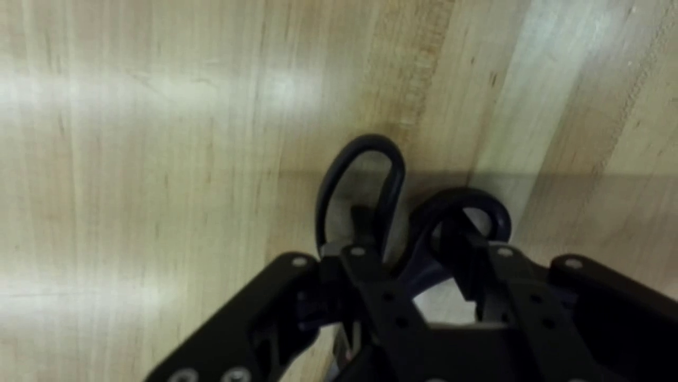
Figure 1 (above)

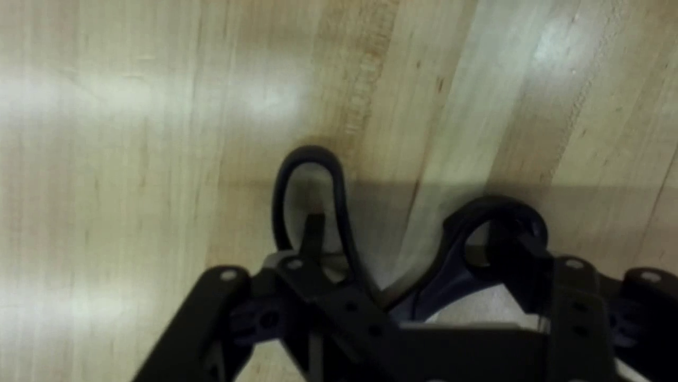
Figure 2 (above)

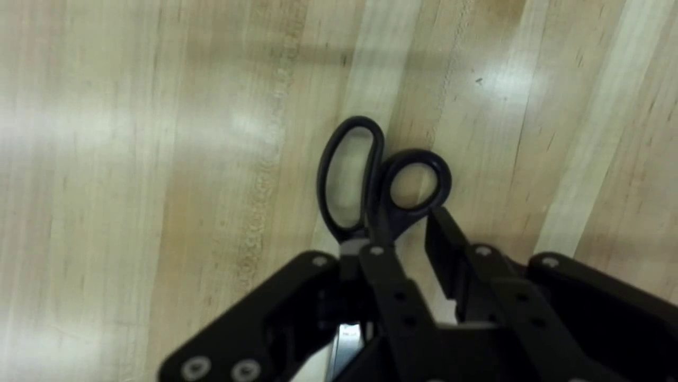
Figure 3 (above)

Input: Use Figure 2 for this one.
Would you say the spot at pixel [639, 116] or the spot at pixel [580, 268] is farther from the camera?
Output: Between the spot at pixel [639, 116] and the spot at pixel [580, 268], the object deeper in the scene is the spot at pixel [639, 116].
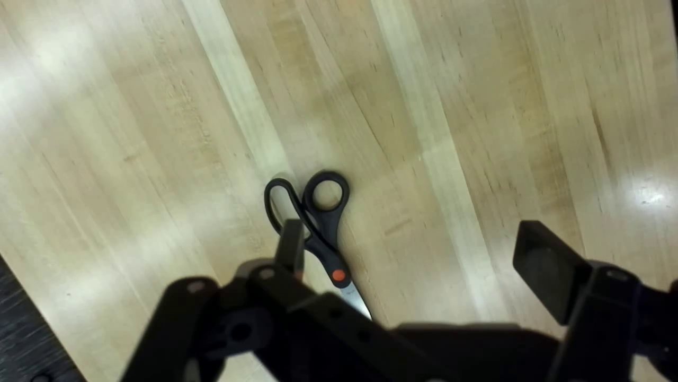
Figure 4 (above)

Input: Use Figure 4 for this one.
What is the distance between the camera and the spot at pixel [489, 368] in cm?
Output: Looking through the camera, the spot at pixel [489, 368] is about 8.2 cm away.
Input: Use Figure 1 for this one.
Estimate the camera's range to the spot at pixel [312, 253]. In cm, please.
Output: The estimated depth of the spot at pixel [312, 253] from the camera is 17.5 cm.
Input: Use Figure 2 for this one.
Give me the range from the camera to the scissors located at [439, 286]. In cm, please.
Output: The z-distance from the camera to the scissors located at [439, 286] is 16.5 cm.
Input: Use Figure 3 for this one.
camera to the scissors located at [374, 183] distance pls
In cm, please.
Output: The distance from the camera to the scissors located at [374, 183] is 20.5 cm.
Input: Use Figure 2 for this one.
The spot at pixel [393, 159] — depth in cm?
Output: The estimated depth of the spot at pixel [393, 159] from the camera is 15.4 cm.
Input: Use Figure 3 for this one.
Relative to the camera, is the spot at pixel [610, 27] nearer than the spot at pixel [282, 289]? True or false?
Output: False
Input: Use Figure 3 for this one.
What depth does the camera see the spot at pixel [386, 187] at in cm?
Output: The spot at pixel [386, 187] is at a depth of 20.5 cm.
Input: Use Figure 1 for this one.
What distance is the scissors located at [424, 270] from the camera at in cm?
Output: The camera is separated from the scissors located at [424, 270] by 17.0 cm.
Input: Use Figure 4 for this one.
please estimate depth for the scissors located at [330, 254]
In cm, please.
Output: Looking through the camera, the scissors located at [330, 254] is about 34.3 cm away.
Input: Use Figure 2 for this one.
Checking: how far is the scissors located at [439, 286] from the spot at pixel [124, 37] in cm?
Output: The direct distance between the scissors located at [439, 286] and the spot at pixel [124, 37] works out to 15.3 cm.
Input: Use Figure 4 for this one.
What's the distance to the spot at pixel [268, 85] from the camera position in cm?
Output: The depth of the spot at pixel [268, 85] is 31.6 cm.
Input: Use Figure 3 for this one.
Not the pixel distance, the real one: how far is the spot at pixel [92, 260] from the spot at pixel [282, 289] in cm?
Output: In the real scene, the spot at pixel [92, 260] and the spot at pixel [282, 289] are separated by 15.5 cm, point to point.
